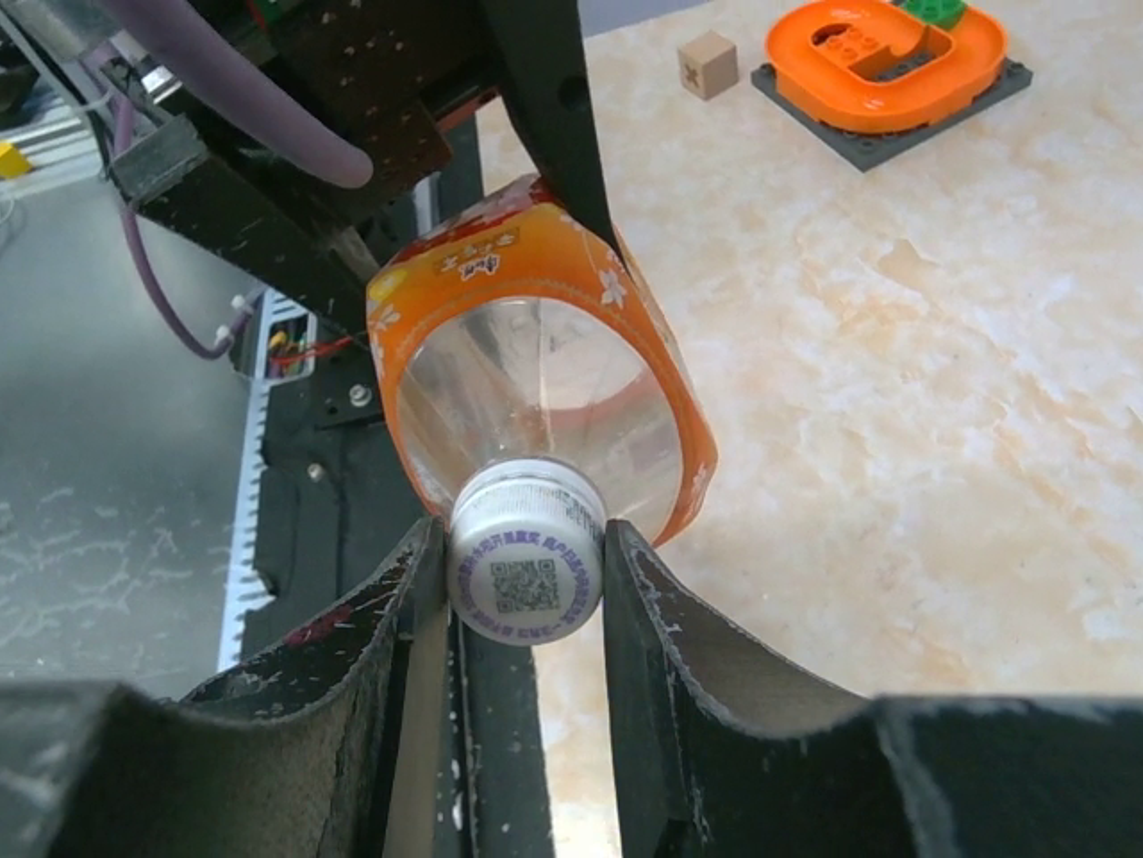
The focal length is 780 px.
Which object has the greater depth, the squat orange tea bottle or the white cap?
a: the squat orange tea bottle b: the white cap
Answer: a: the squat orange tea bottle
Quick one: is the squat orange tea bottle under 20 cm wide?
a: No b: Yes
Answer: b: Yes
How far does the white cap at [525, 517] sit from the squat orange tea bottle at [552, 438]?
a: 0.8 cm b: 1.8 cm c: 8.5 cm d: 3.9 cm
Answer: d: 3.9 cm
